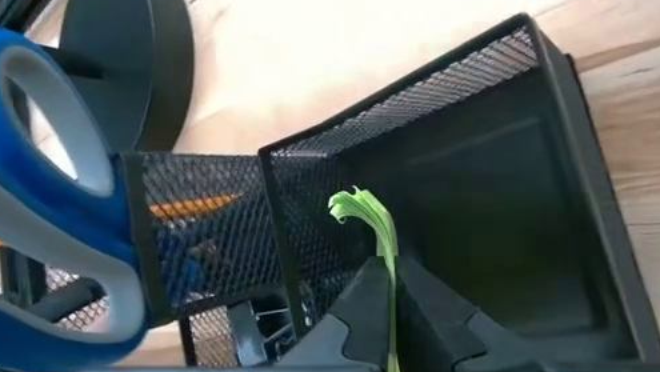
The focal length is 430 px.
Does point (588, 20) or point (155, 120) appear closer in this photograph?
point (588, 20)

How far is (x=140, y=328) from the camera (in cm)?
11.6

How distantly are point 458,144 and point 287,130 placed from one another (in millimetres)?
98

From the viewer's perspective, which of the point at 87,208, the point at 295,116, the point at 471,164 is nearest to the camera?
the point at 87,208

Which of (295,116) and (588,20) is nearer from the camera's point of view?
(588,20)

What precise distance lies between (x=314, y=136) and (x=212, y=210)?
0.143 ft

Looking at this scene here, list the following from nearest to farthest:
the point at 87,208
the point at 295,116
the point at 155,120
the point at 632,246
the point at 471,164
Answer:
1. the point at 87,208
2. the point at 632,246
3. the point at 471,164
4. the point at 295,116
5. the point at 155,120

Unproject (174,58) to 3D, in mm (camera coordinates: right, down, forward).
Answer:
(-97, -80, 277)

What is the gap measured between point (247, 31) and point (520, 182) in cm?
17.5

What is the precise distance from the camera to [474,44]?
11.6 centimetres

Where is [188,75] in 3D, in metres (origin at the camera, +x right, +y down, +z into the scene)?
(-0.090, -0.071, 0.285)

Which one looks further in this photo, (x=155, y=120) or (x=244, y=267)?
(x=155, y=120)

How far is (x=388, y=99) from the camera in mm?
137

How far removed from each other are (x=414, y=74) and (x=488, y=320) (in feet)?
0.265

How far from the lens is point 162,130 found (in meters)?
0.292

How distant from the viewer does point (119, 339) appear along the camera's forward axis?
104 millimetres

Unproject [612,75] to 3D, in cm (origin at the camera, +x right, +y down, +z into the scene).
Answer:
(9.1, -3.6, 13.6)

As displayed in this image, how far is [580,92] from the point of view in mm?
138

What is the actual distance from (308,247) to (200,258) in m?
0.044

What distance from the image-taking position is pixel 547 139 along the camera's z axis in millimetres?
147

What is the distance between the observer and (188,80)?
28.5 cm

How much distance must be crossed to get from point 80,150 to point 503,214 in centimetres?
13.7

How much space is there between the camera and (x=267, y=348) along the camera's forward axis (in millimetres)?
224
